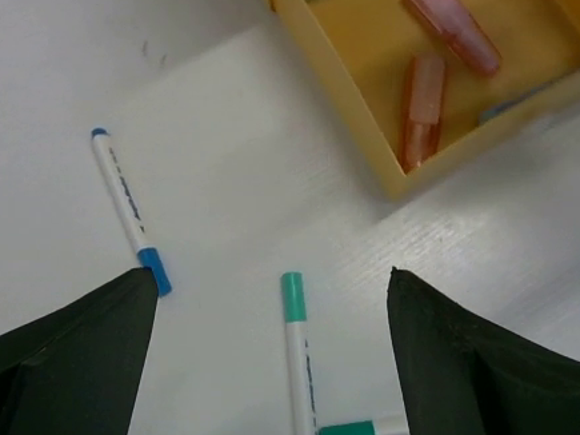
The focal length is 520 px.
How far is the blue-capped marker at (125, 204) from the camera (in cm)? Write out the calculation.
True size ≈ 12.2 cm
Endpoints: (94, 130), (163, 295)
Size in pixels = √((163 - 94)² + (295 - 130)²) = 179 px
Depth = focal length · true size / size in pixels = 520 · 12.2 / 179 = 35.4 cm
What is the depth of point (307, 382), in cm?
30.9
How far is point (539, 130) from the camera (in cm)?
34.5
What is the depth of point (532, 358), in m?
0.083
